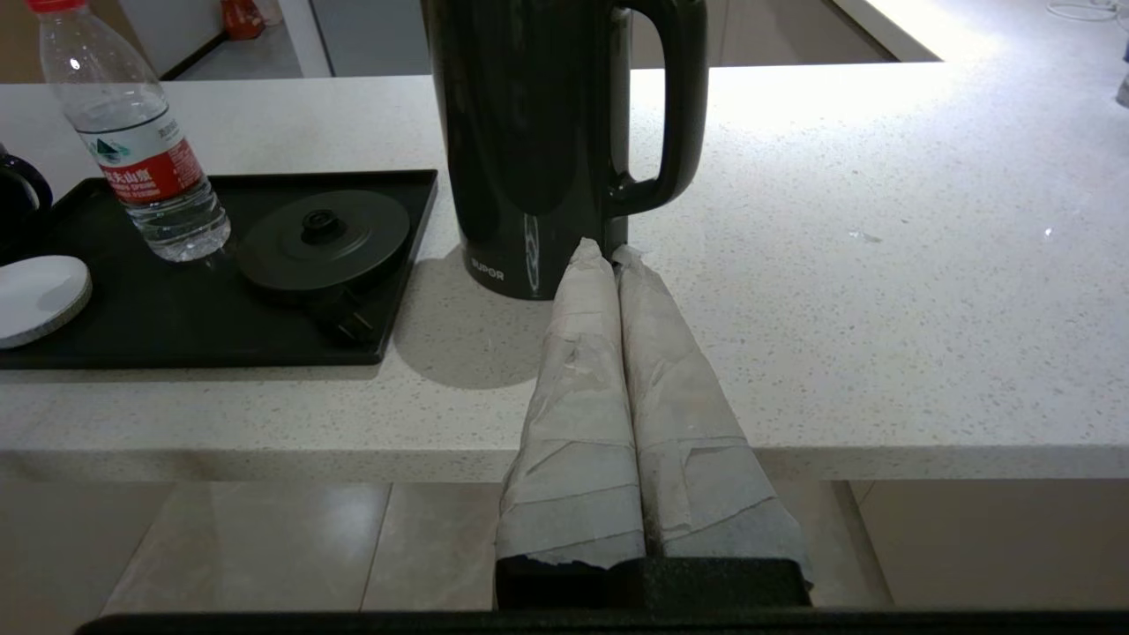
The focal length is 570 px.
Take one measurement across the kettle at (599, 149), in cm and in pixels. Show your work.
Physical size: about 16.3 cm
Endpoints: (446, 149), (699, 149)
Size in the image = 699 - 446 = 253 px
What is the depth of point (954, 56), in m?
0.724
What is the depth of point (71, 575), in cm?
105.3
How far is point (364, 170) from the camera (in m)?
0.586
